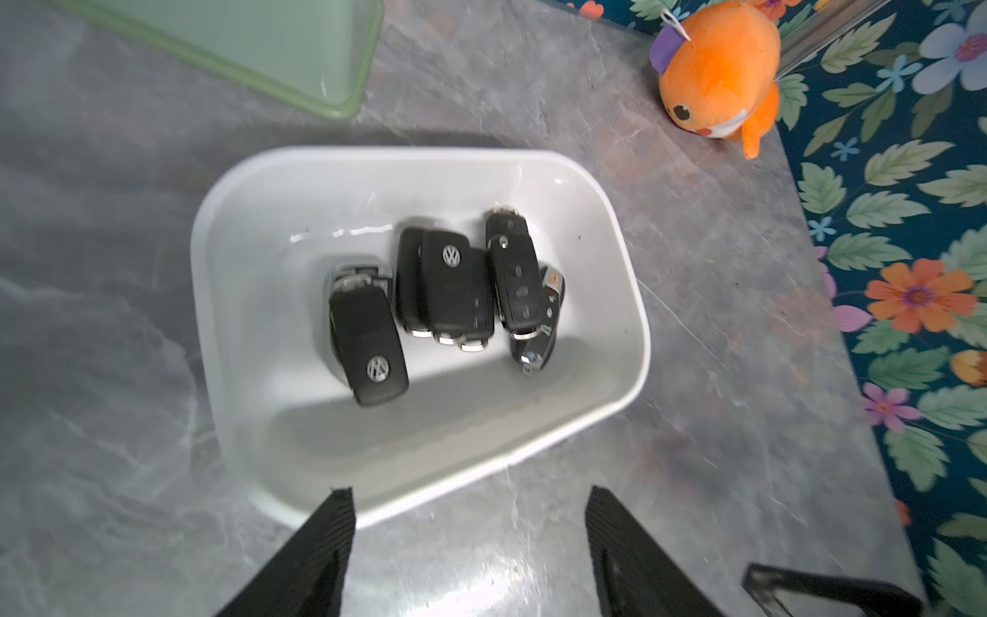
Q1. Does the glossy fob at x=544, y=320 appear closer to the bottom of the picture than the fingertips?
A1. no

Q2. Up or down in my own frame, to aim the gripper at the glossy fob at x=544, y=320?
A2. down

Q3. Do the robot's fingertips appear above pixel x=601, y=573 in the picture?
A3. yes

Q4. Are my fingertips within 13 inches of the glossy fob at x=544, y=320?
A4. yes

